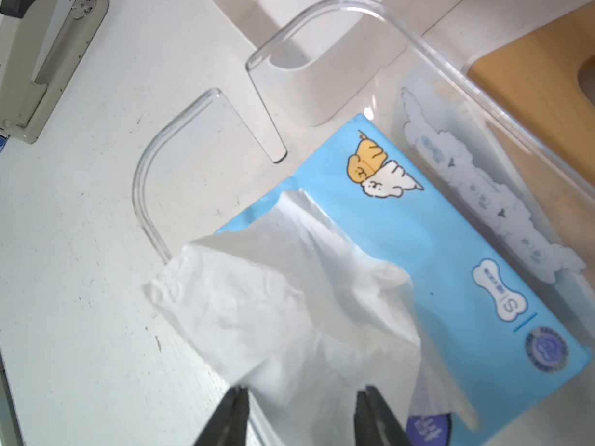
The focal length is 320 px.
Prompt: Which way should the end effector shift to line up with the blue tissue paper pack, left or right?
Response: right

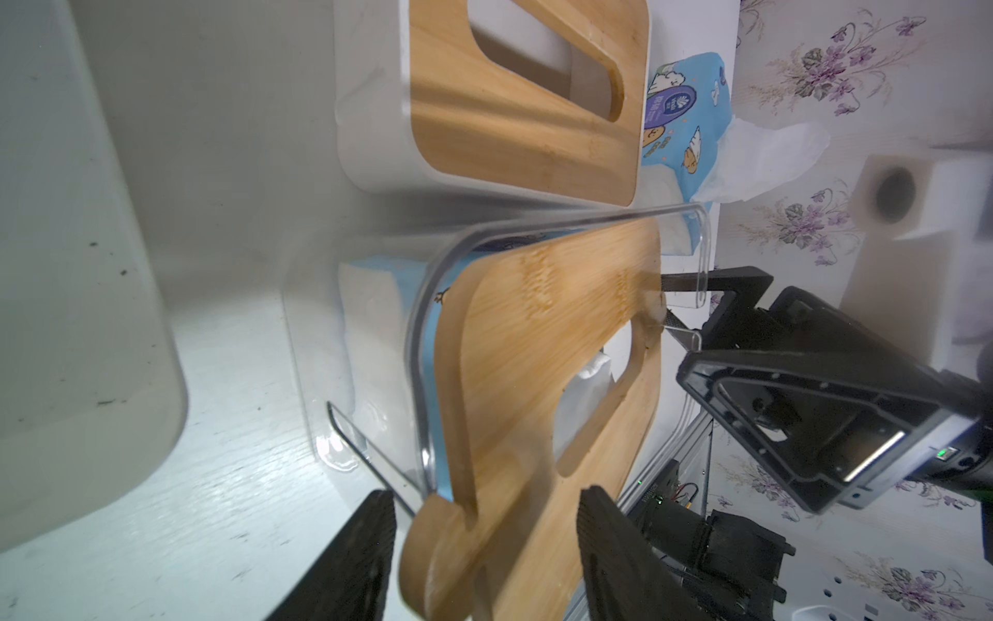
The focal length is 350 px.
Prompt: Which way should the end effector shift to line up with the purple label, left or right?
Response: right

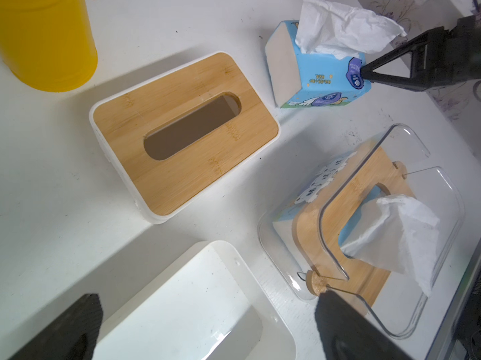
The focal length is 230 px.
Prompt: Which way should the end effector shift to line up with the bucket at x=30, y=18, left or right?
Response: left

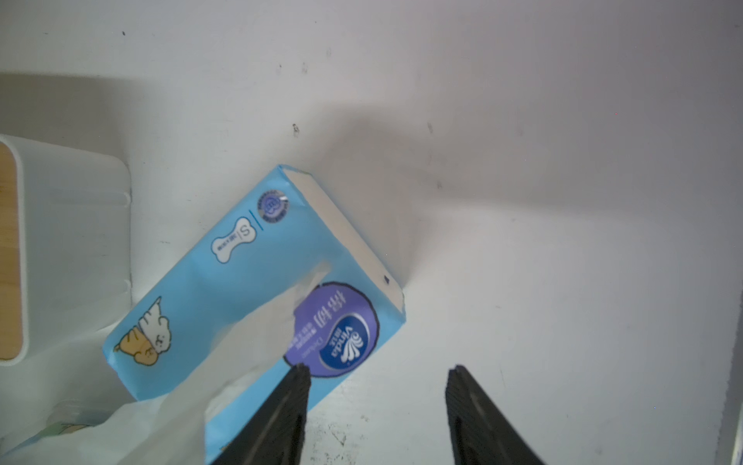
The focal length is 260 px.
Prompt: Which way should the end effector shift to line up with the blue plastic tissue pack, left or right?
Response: left

